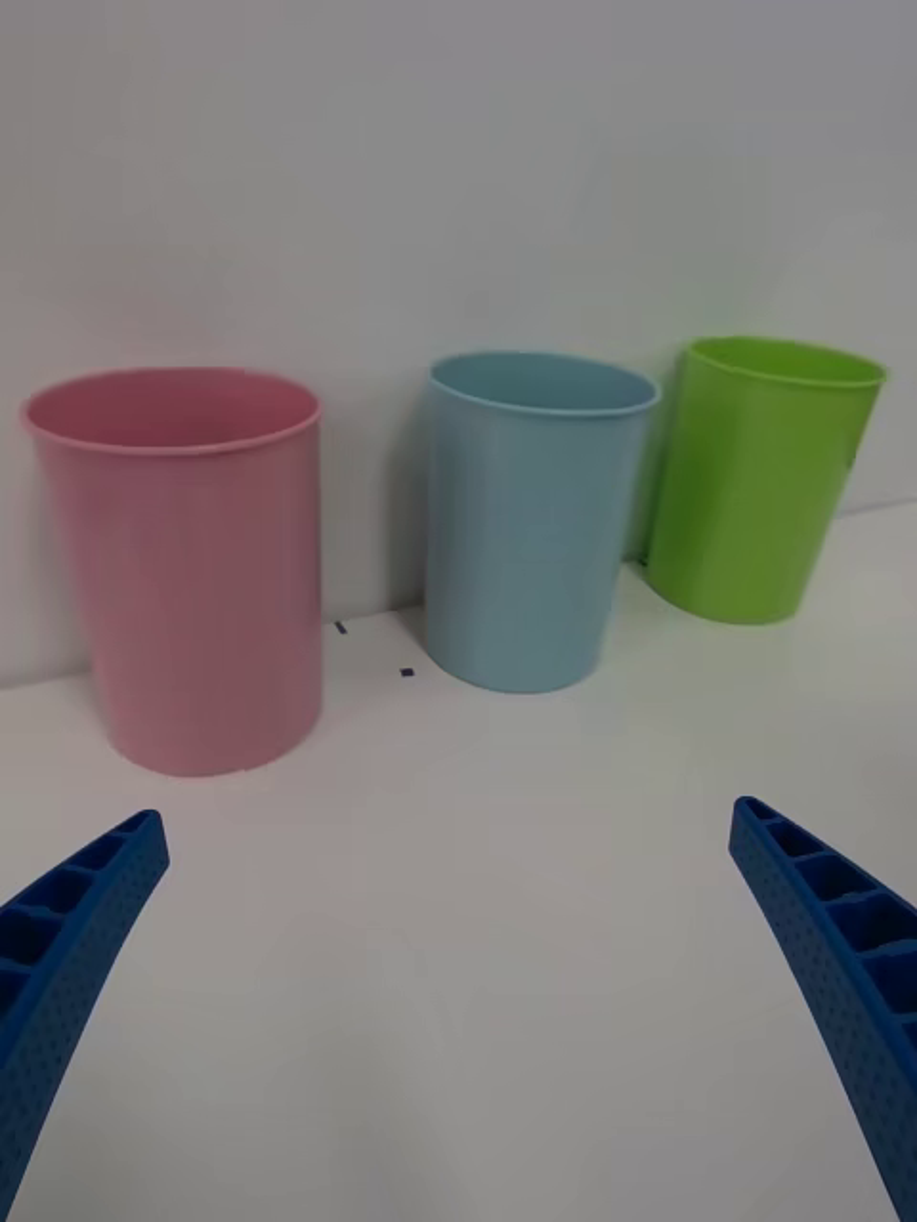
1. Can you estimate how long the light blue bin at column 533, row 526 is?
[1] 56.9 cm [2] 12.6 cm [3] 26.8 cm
[3]
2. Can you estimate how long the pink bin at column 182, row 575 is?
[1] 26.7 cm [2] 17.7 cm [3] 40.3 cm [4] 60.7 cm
[1]
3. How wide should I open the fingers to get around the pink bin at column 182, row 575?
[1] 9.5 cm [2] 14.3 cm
[2]
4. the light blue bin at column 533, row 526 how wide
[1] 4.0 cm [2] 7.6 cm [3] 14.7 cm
[3]
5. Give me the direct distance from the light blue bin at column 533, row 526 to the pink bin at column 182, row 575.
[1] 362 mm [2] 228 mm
[2]
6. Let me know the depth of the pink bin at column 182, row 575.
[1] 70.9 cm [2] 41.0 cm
[2]
